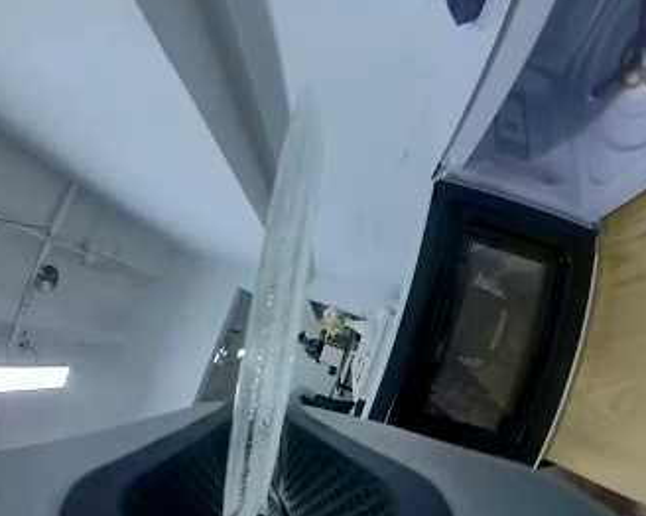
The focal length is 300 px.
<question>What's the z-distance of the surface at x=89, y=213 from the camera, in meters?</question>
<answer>1.780 m</answer>
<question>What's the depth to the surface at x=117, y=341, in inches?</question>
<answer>94.6 in</answer>
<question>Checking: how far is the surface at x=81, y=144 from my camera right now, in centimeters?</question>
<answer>97.5 cm</answer>
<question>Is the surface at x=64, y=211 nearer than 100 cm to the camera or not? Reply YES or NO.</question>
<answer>NO</answer>
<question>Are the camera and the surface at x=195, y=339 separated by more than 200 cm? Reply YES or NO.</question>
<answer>YES</answer>
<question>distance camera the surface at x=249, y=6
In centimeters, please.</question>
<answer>50.2 cm</answer>
